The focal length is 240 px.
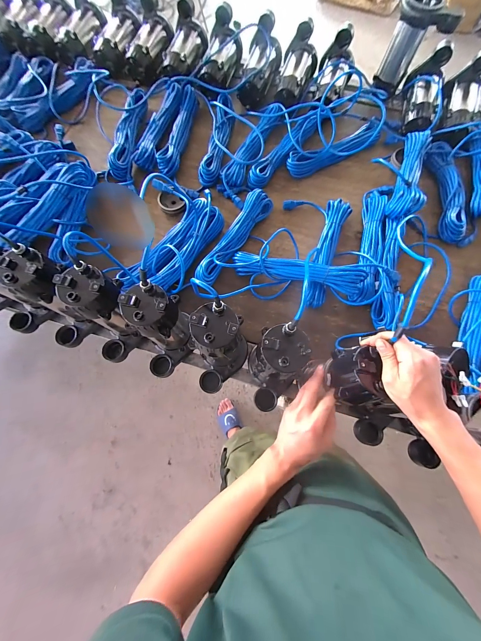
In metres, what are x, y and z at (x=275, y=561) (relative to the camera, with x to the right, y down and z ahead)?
(0.040, 0.280, 0.281)

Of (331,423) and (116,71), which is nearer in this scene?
(331,423)

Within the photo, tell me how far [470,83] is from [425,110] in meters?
0.19

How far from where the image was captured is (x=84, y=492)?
120.0 cm

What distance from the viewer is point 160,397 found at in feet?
4.52

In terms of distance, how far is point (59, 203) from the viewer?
710 millimetres

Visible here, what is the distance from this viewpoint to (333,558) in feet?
0.91

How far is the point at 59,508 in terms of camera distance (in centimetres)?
117.9

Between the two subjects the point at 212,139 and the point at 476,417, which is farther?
the point at 212,139

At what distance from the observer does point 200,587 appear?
1.020 feet

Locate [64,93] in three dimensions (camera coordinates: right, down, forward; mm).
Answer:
(-668, -863, 920)

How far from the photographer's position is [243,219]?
0.70 m

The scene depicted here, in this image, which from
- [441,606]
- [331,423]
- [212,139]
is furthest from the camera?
[212,139]

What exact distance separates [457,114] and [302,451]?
1127 millimetres

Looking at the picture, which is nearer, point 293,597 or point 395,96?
point 293,597

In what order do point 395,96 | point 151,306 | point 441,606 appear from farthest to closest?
1. point 395,96
2. point 151,306
3. point 441,606

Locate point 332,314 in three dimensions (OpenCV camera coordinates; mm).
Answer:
(255, -16, 668)

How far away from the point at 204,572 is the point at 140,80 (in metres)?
1.43

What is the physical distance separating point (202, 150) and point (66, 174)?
1.460 ft

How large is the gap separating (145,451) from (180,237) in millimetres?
1177

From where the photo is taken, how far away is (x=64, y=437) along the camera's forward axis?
1.22 metres

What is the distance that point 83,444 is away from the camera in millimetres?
1251

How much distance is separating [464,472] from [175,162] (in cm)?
99.7
